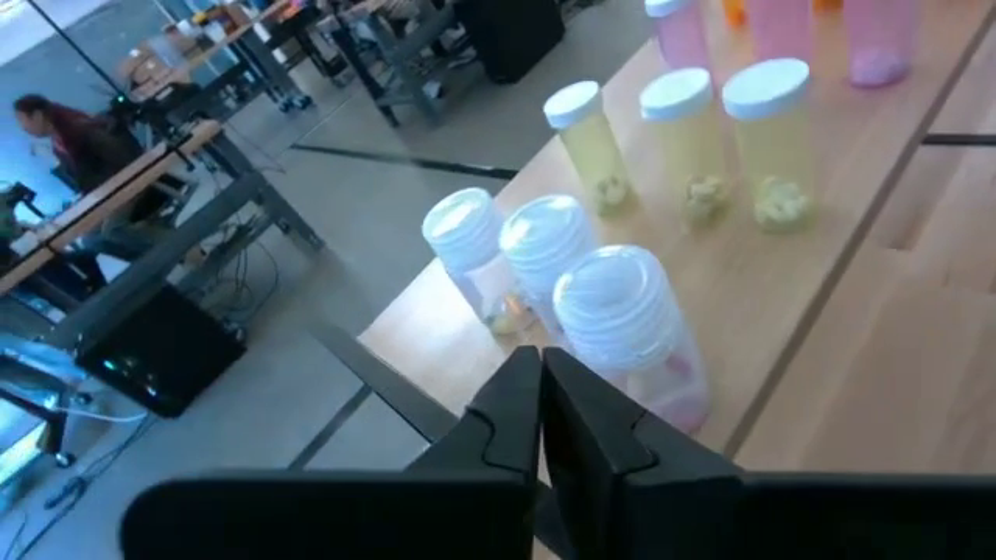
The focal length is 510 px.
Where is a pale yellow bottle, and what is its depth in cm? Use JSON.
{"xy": [571, 108], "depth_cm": 22.4}
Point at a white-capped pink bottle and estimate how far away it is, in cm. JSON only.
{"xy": [876, 53], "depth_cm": 22.5}
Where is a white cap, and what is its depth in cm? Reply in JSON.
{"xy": [766, 87], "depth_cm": 16.8}
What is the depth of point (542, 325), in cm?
22.6
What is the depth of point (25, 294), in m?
2.492
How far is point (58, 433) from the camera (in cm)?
250.9
